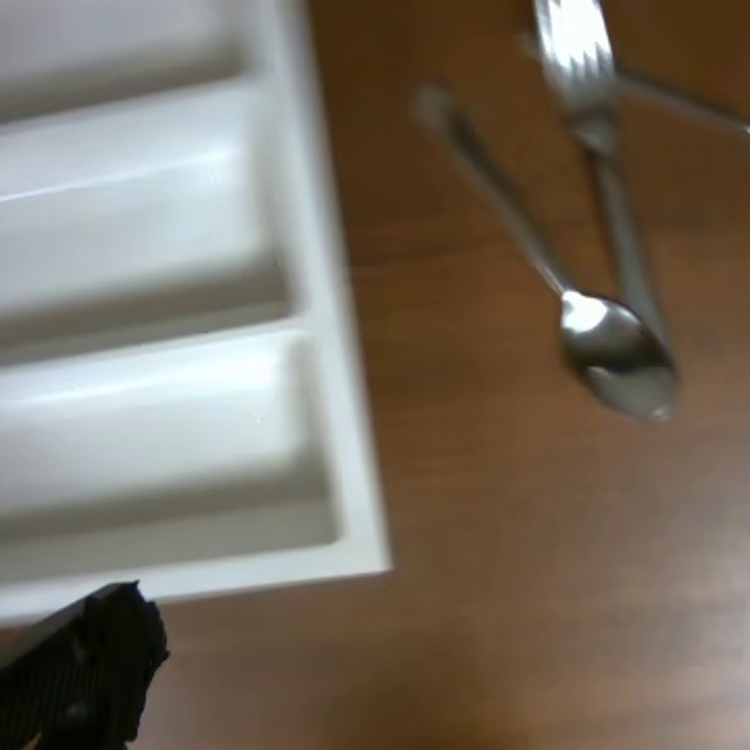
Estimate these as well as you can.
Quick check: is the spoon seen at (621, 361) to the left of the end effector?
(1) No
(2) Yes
1
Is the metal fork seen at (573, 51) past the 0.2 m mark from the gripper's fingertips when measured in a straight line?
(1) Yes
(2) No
1
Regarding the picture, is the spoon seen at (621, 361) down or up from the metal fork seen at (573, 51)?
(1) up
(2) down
2
